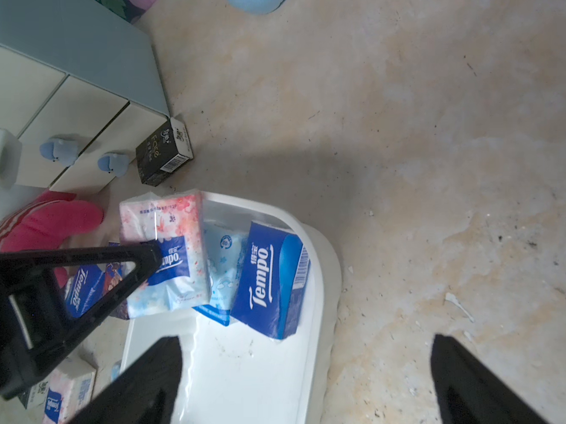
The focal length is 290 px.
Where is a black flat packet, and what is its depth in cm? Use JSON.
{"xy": [164, 156], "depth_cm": 31.0}
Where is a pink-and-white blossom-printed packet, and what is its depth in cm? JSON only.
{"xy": [167, 224], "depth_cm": 19.1}
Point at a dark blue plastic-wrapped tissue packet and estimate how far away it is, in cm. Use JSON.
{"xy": [270, 281], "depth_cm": 20.3}
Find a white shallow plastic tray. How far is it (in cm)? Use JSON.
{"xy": [252, 382], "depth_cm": 24.9}
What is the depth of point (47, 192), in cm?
36.5
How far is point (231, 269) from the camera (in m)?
0.215
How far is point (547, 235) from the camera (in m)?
0.172
